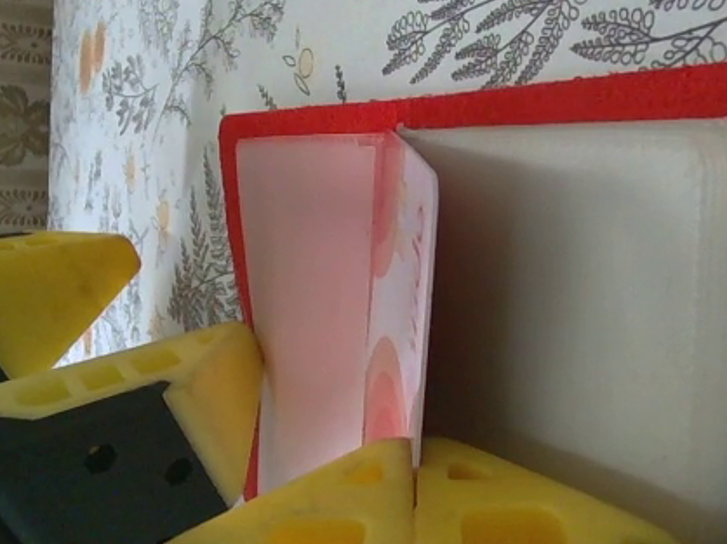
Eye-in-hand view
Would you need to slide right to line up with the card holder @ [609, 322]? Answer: Yep.
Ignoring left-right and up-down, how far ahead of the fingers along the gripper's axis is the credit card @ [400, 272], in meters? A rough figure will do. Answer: Approx. 0.02 m.
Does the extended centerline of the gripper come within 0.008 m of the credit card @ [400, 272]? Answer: Nope.
